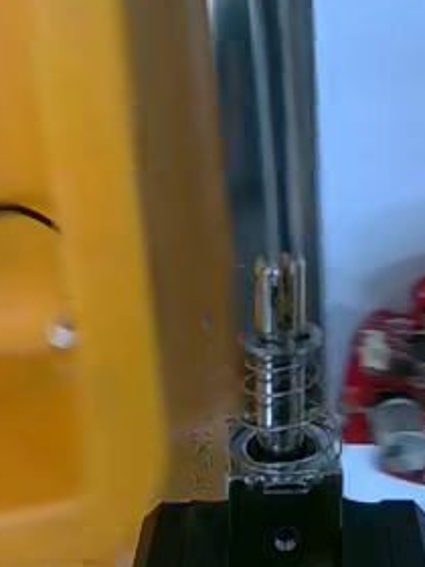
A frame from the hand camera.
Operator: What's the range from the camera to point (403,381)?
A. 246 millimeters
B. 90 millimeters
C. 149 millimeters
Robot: A.
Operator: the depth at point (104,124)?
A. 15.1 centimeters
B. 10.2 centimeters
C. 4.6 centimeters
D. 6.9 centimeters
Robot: A.
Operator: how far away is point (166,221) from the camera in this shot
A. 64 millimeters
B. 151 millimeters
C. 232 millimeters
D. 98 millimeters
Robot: C.
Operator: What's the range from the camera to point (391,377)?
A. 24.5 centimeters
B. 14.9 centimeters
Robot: A.
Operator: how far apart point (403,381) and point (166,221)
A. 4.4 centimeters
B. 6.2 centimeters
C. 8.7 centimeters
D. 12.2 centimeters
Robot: C.
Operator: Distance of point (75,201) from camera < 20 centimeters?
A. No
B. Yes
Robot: B.
